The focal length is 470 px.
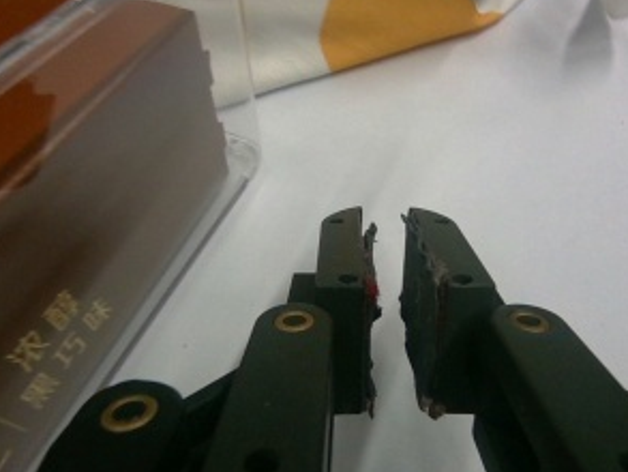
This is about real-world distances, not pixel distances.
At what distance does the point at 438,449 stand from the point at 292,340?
6.6cm

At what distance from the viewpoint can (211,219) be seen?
5.59 inches

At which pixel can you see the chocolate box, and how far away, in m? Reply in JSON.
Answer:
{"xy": [24, 234], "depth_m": 0.082}

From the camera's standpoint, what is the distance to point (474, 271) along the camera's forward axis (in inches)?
3.01

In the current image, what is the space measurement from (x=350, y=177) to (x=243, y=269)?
49mm

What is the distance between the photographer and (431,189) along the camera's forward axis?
0.509 feet

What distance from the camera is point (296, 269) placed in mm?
138

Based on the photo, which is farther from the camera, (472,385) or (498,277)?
(498,277)

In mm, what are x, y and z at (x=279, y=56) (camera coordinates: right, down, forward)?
(-12, -66, 171)

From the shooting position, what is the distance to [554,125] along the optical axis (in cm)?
17.3

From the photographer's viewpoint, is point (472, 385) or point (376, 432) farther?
point (376, 432)

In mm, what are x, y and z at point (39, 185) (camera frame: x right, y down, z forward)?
(-47, -9, 82)

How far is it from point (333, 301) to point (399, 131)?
0.110 metres

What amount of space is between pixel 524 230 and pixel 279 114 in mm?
96

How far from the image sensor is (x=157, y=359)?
0.124 meters

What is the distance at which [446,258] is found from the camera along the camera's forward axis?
0.081 m

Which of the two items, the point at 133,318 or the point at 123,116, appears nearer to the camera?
the point at 123,116

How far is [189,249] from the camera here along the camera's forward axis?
5.34 inches
